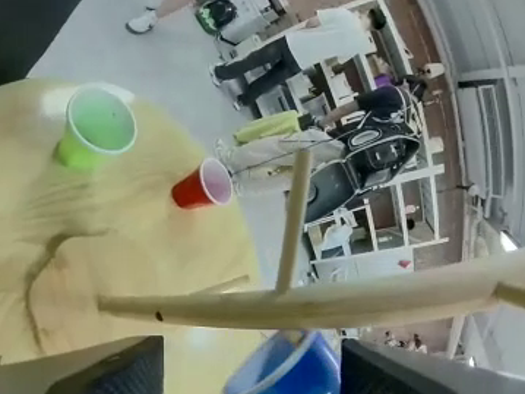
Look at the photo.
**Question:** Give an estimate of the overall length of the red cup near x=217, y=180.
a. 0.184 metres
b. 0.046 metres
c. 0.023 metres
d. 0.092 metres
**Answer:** d

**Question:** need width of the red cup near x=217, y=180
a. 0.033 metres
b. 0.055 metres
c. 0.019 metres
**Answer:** b

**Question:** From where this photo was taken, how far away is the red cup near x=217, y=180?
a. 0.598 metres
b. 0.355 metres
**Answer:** b

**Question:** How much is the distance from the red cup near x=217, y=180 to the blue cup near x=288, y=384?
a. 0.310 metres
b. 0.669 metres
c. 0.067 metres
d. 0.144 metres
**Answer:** a

